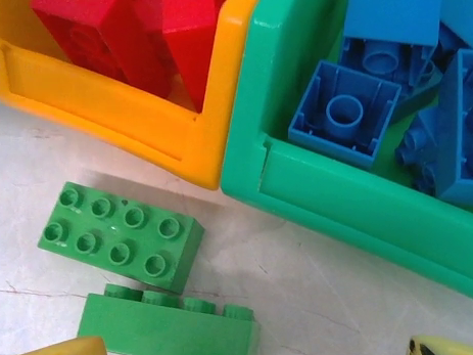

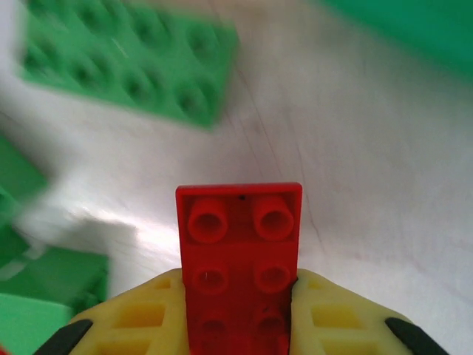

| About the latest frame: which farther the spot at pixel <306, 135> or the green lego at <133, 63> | the spot at pixel <306, 135> |
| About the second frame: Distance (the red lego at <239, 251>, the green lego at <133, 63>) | 0.063 m |
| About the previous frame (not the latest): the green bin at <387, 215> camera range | 0.133 m |
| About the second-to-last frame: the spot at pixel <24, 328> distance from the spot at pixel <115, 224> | 0.067 m |
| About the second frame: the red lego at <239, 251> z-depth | 0.077 m |
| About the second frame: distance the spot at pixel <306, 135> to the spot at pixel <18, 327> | 0.122 m |
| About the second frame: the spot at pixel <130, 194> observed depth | 0.119 m |
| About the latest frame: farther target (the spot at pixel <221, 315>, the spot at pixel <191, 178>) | the spot at pixel <191, 178> |
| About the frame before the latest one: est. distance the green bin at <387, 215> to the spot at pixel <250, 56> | 0.069 m |
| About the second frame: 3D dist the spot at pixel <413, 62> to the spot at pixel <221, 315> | 0.105 m |
